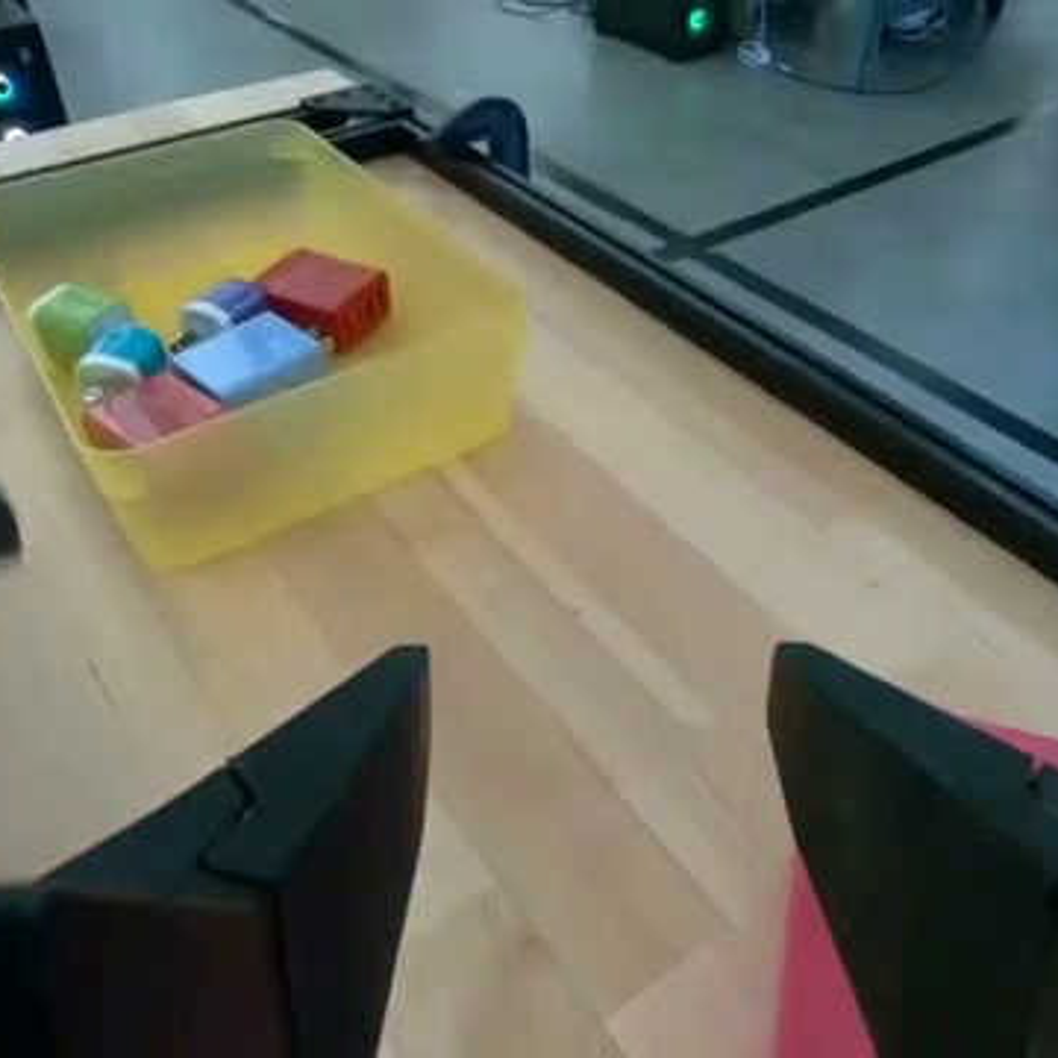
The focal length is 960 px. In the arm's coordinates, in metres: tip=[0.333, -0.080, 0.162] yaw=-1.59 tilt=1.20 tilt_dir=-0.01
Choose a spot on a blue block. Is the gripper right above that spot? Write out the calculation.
Blue block: pixel (263, 357)
Going straight down, the gripper lands: below the image
Gap right in the image ~ -0.131 m
Gap up in the image ~ 0.298 m
Image right, in the arm's axes = (cos(yaw), sin(yaw)) = (cos(-1.59), sin(-1.59)) = (-0.019, -1.000)
Image up, in the arm's axes = (-sin(yaw), cos(yaw)) = (1.000, -0.019)
Move = gap right * image right + gap up * image up = -0.131 * (-0.019, -1.000) + 0.298 * (1.000, -0.019) = (0.300, 0.125) m
New position = tip + move = (0.333, -0.080) + (0.300, 0.125) = (0.633, 0.045) m
Length of the move = sqrt(0.300**2 + 0.125**2) = 0.325 m
Lined up (within 0.02 m)? 0.325 >= 0.02, so no
